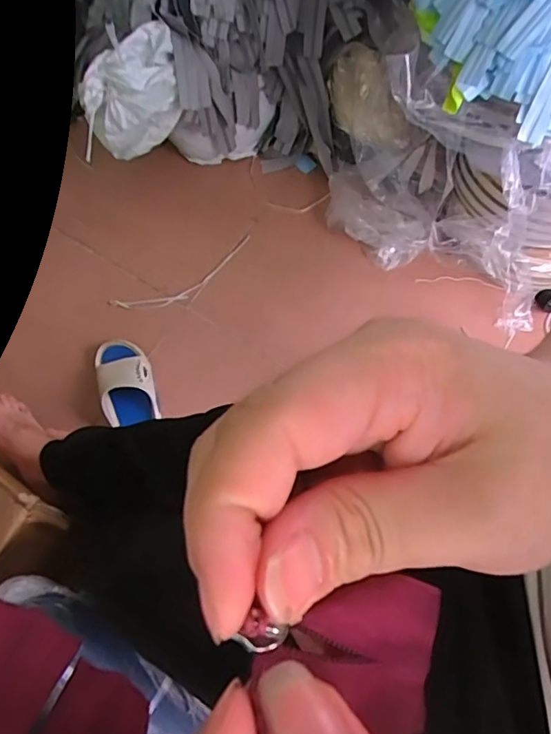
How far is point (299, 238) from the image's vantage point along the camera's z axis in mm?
1064

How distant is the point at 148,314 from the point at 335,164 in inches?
19.90

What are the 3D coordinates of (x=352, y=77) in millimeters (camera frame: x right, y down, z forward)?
(149, -560, 978)

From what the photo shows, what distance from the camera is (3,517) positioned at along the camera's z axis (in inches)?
24.48

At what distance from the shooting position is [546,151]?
0.715 m

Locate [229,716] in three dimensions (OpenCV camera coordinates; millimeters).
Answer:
(-9, 68, 99)

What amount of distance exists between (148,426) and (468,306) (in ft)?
2.243

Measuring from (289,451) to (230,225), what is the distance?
1.018 metres

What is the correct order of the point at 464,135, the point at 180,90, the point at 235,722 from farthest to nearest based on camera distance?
the point at 180,90 > the point at 464,135 > the point at 235,722

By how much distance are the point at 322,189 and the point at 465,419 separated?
3.396 ft

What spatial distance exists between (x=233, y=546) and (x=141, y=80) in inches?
38.23

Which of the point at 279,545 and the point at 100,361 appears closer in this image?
the point at 279,545

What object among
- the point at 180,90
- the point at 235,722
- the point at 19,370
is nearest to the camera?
the point at 235,722

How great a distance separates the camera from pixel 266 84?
3.315 ft

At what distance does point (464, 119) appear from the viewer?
0.719 m

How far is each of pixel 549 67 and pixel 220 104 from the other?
56.5 centimetres

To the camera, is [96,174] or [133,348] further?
[96,174]

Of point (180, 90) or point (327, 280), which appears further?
point (327, 280)

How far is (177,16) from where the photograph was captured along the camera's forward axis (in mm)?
876

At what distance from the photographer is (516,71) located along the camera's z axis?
65.0 cm

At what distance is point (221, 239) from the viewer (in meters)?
1.064

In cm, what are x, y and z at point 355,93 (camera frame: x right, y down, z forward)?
(15.6, -53.7, 99.2)

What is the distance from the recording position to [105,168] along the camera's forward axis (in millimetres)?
1107
